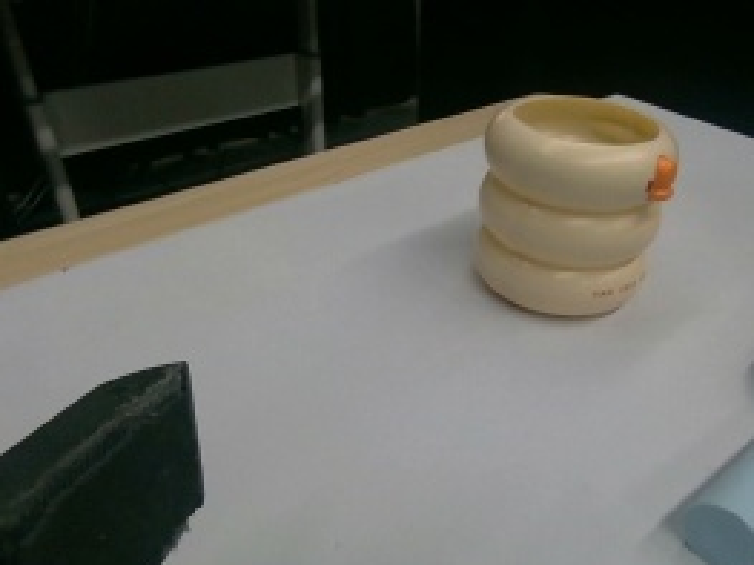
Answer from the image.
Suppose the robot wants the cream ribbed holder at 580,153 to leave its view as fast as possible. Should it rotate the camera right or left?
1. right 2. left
2
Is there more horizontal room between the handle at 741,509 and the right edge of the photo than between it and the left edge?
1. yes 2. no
2
